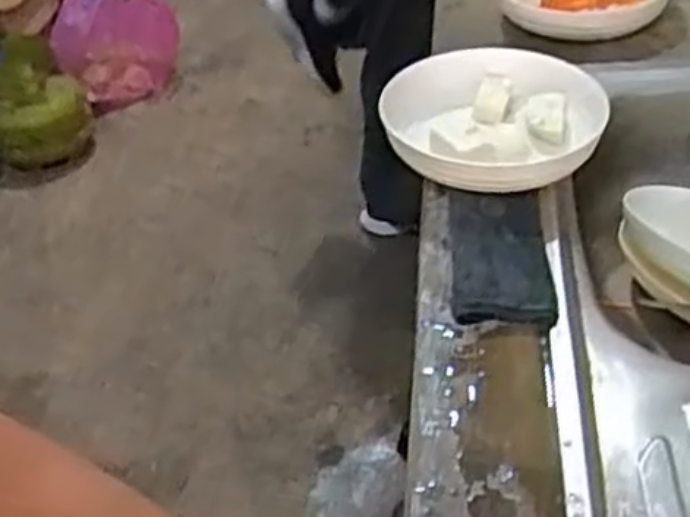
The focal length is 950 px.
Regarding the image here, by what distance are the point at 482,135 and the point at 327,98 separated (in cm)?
167.1

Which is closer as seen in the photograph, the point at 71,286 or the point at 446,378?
the point at 446,378

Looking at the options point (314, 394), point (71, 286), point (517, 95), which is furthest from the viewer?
point (71, 286)

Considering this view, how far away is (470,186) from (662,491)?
0.297m

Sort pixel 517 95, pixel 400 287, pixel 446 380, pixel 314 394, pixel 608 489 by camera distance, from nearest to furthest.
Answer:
pixel 608 489 < pixel 446 380 < pixel 517 95 < pixel 314 394 < pixel 400 287

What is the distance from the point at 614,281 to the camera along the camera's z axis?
88.0 cm

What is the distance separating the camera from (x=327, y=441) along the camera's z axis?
171.2 centimetres

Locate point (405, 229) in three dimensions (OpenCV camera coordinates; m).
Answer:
(0.133, -0.065, 2.088)

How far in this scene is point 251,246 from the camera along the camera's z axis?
2137mm

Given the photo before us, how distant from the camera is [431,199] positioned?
2.553 feet

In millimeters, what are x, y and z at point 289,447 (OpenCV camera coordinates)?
(-100, 343, 1737)

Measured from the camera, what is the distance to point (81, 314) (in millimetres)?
2125

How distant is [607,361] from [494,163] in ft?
0.616

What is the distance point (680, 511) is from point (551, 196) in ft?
0.913

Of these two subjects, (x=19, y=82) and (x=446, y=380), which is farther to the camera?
(x=19, y=82)

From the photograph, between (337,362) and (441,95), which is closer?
(441,95)

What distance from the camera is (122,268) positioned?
7.131 ft

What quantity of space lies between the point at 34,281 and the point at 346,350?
785mm

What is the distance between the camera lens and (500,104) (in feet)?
2.778

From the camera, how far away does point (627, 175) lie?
3.025ft

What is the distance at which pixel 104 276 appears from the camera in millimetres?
2186

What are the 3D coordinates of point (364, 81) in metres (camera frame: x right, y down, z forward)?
(0.038, -0.355, 1.894)

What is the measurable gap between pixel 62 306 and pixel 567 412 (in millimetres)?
1733
